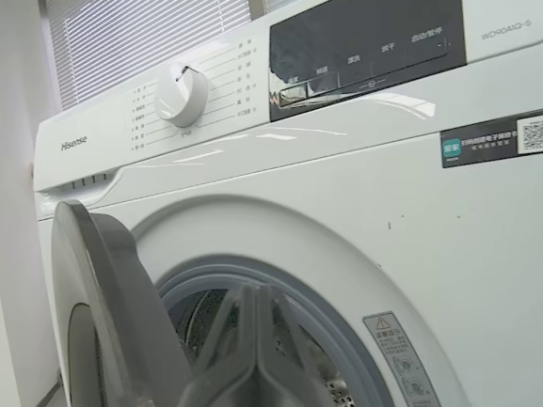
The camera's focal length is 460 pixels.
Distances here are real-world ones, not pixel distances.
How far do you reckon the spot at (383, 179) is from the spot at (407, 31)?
9.5 centimeters
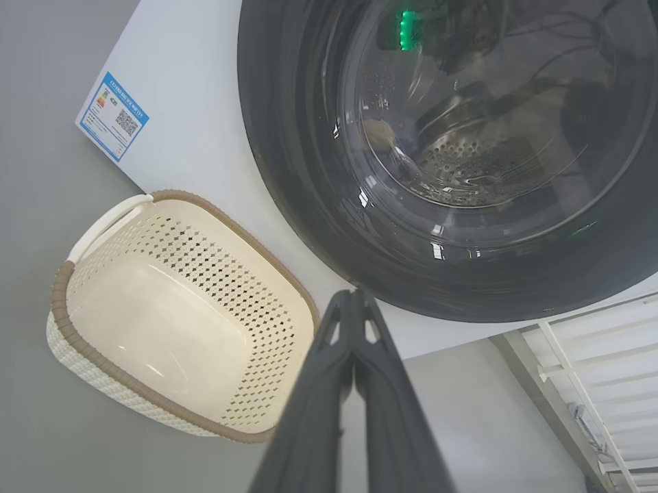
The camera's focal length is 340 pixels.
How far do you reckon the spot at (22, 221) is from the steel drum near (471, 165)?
50.9 centimeters
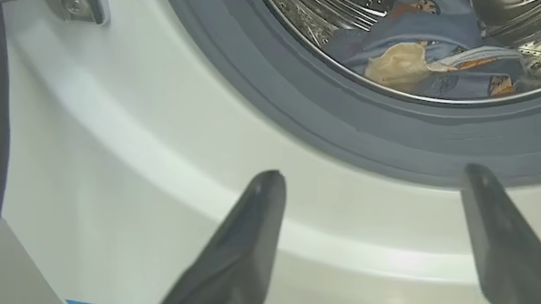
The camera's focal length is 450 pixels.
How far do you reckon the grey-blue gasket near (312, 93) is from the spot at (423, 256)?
14.3 centimeters
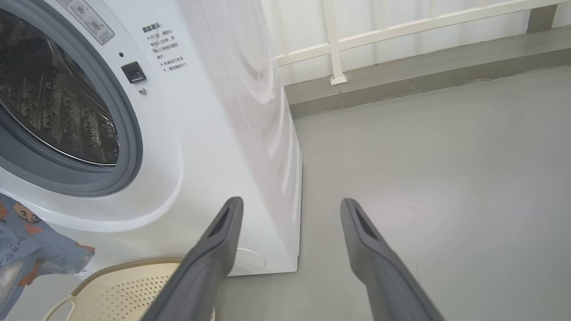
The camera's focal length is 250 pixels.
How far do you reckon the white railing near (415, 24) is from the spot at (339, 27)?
27.6 centimeters
